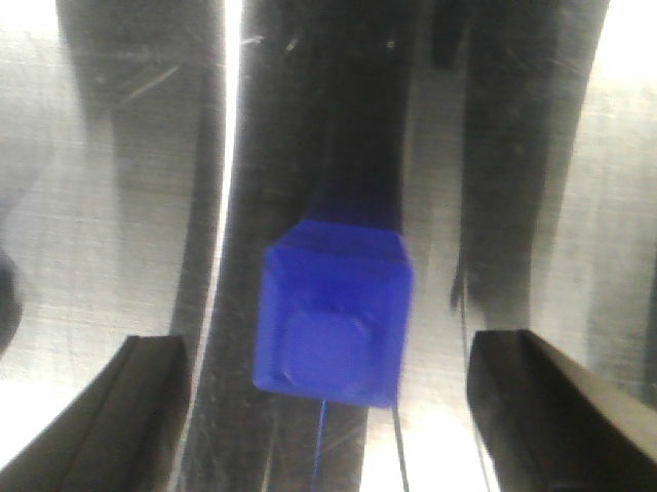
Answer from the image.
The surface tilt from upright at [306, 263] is 47 degrees.
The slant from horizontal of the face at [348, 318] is 8 degrees.
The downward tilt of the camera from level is 80 degrees.
